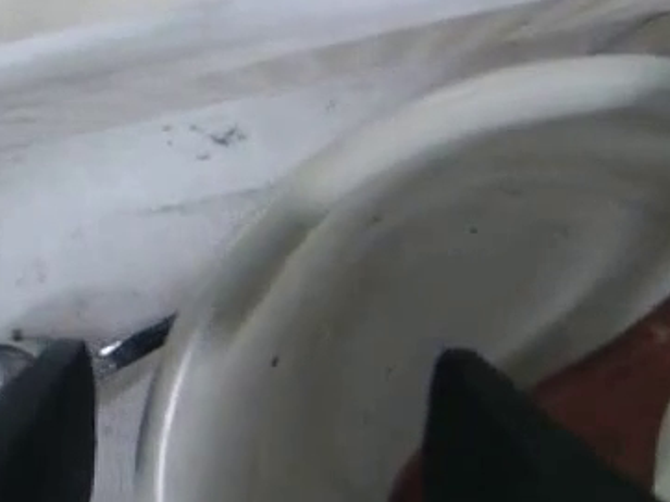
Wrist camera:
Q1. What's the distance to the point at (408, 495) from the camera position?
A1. That's 17 cm.

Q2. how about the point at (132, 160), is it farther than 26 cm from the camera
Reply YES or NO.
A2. NO

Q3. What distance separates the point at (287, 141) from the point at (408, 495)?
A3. Best guess: 7 cm.

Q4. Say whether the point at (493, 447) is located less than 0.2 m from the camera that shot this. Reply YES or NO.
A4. YES

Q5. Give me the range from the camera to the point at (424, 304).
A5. Somewhere near 17 cm.

